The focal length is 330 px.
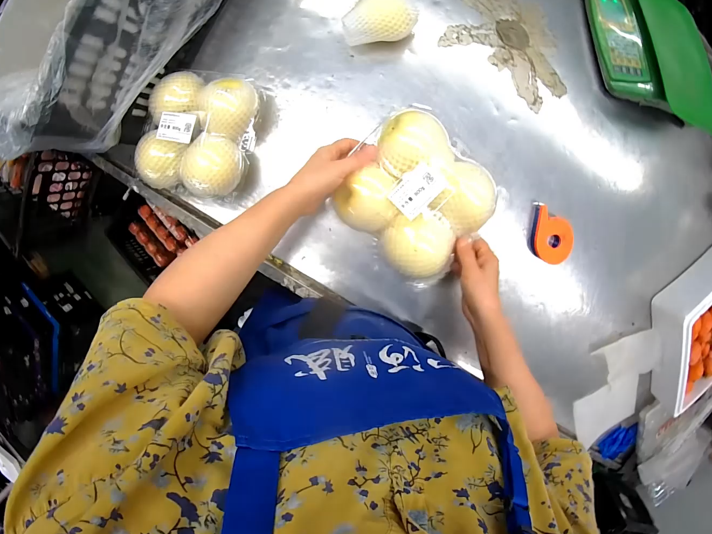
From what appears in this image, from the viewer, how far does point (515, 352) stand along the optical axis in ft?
1.200

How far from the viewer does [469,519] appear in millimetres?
156

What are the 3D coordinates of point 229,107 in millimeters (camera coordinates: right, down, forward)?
(-164, -216, 384)

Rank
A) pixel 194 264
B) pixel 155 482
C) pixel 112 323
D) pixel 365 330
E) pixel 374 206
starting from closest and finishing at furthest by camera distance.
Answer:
pixel 155 482 < pixel 112 323 < pixel 194 264 < pixel 365 330 < pixel 374 206

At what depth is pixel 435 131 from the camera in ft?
1.250

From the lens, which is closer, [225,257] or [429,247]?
[225,257]

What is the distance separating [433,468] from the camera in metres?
0.196

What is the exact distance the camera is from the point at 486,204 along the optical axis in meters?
0.390

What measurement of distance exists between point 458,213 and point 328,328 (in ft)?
0.672

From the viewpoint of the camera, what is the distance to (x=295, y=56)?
1.445 feet

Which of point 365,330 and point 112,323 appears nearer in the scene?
point 112,323

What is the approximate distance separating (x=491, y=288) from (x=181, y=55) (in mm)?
615

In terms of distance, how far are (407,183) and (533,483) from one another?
0.339 m

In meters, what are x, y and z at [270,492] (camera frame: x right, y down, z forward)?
(-0.041, 0.114, 0.136)

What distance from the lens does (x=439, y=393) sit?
217 millimetres

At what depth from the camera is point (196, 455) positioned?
15.8cm

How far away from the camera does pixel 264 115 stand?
463mm

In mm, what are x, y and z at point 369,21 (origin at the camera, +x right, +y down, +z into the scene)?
(27, -332, 359)

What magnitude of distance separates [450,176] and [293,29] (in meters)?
0.352

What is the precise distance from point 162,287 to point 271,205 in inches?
5.62

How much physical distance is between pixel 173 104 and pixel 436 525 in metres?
0.548

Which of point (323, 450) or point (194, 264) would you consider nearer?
point (323, 450)

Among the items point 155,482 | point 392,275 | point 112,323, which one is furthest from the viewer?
point 392,275
